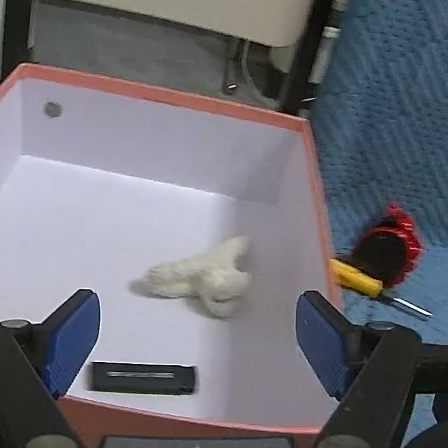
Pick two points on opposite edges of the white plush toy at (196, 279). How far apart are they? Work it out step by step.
Actual span ≈ 5.3 cm
Opposite edges: (188, 257), (209, 314)
Apparent span = √((209 - 188)² + (314 - 257)²) = 61 px
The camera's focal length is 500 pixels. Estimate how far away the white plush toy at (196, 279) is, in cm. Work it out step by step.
Distance from the camera = focal length · actual span / apparent span = 500 · 5.3 / 61 = 43.4 cm
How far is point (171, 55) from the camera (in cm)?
172.8
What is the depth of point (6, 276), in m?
0.421
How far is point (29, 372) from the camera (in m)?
0.080
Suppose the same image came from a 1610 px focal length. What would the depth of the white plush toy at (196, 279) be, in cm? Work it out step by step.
Distance from the camera = focal length · actual span / apparent span = 1610 · 5.3 / 61 = 139.9 cm
